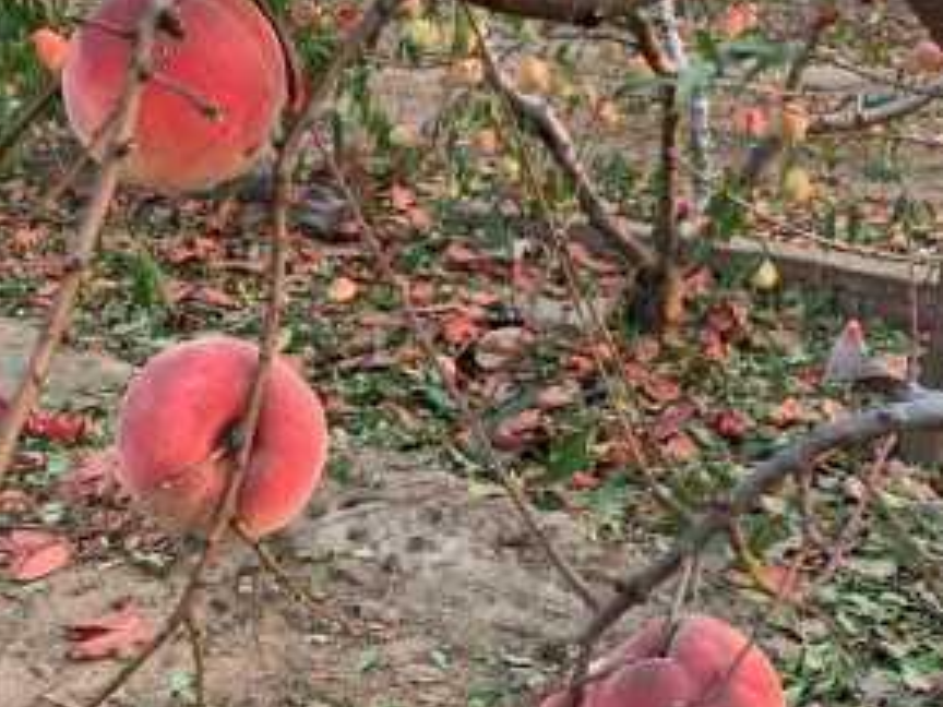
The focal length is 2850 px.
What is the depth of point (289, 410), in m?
1.05
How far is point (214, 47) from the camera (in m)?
0.94
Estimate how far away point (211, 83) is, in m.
0.94
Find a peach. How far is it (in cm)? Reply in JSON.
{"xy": [181, 83], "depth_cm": 93.7}
